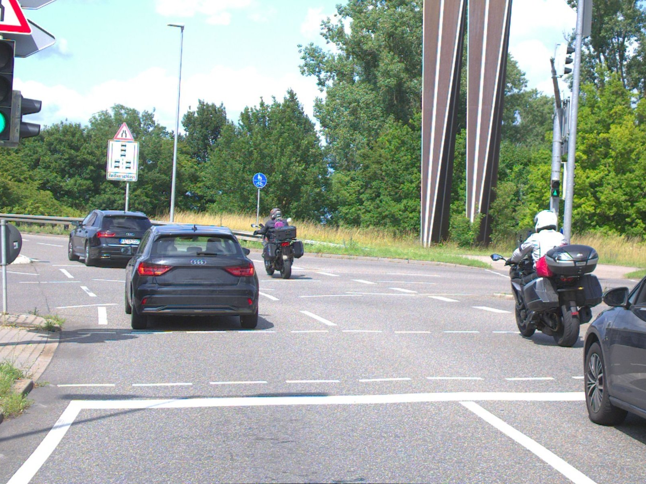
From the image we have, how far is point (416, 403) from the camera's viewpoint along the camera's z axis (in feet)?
38.2

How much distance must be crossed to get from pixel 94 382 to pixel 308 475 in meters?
5.14

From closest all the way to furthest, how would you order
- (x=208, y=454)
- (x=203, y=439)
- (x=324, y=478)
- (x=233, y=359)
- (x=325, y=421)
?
(x=324, y=478) < (x=208, y=454) < (x=203, y=439) < (x=325, y=421) < (x=233, y=359)

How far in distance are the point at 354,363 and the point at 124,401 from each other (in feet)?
11.6

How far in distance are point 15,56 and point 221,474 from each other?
800 cm

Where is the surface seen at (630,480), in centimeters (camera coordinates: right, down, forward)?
(182, 141, 824)

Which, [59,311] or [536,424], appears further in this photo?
[59,311]

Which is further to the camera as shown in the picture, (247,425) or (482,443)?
(247,425)

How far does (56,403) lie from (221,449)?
9.20 feet

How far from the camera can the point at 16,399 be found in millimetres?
11030

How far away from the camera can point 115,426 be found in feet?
34.1

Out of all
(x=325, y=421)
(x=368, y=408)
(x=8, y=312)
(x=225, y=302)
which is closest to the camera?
(x=325, y=421)

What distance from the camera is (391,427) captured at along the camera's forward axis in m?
10.4

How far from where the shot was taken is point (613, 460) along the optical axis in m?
8.95

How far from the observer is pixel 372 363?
14.8m

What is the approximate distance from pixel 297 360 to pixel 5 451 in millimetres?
6178

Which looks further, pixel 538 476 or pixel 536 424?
pixel 536 424

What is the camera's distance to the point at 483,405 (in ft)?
38.3

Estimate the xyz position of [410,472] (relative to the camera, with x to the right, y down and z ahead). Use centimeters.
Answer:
(54, 141, 854)

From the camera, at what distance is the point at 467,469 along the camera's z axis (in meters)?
8.53

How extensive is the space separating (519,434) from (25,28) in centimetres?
808

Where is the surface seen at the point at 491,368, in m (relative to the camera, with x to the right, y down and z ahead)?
(1.77, 1.32, 14.51)

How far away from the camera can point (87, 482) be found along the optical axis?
8197mm
